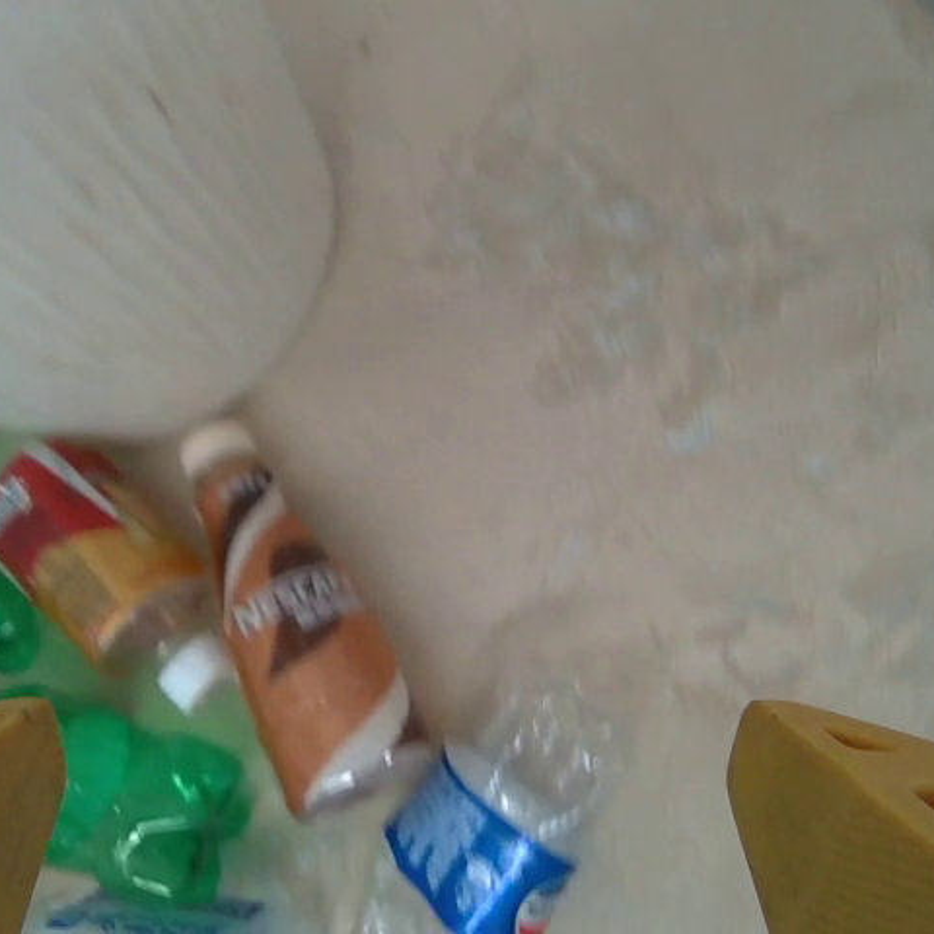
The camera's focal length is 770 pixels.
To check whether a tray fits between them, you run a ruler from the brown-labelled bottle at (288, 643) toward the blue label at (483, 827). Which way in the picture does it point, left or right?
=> right
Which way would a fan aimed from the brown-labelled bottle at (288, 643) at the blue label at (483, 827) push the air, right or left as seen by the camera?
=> right
